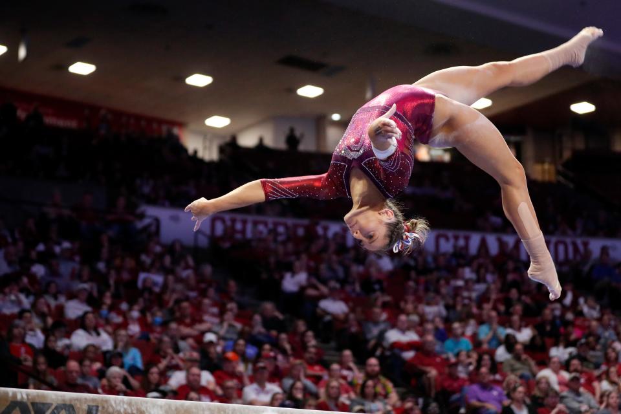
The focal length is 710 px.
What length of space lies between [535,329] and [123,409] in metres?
7.05

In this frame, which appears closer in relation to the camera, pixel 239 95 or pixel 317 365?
pixel 317 365

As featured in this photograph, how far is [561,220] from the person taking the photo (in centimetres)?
1371

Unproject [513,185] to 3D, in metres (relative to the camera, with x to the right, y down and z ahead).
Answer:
(1.08, -0.11, 3.78)

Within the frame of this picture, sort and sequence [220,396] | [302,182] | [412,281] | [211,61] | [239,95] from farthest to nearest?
[239,95]
[211,61]
[412,281]
[220,396]
[302,182]

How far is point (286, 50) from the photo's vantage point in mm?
11680

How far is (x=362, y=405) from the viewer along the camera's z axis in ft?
23.5

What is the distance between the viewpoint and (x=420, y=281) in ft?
34.2

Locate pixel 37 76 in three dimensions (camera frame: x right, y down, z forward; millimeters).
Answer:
(-5371, -2574, 13969)

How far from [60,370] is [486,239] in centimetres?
853

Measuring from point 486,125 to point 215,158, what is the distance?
47.7ft

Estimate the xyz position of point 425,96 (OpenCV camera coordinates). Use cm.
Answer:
(61, -58, 373)

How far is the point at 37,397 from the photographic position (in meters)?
3.08

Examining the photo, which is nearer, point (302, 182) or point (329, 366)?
point (302, 182)

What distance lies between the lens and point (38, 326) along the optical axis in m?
7.02

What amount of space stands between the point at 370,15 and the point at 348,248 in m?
4.47

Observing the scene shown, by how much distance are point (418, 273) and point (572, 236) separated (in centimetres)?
411

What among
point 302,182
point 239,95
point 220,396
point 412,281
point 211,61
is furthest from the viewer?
point 239,95

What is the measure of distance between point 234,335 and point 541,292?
5.08 meters

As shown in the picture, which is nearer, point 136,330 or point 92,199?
point 136,330

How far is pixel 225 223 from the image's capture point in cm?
1165

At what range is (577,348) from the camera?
8766 mm

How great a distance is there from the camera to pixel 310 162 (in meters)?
15.1
